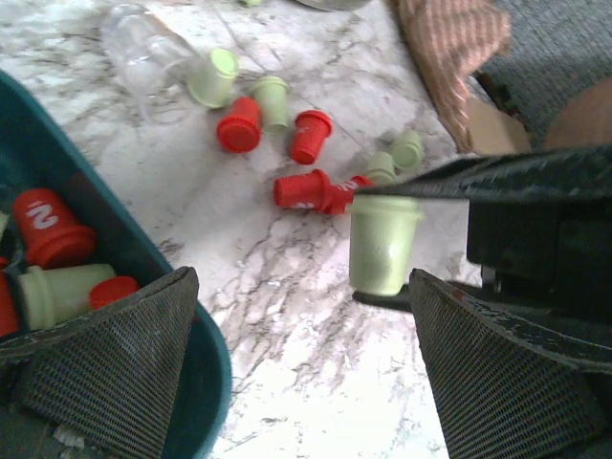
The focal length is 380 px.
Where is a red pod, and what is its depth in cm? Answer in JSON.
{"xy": [58, 243], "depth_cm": 20.2}
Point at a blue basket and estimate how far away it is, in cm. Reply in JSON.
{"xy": [39, 157], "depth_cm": 21.2}
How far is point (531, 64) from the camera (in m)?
0.615
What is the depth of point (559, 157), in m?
0.153
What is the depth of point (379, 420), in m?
0.292
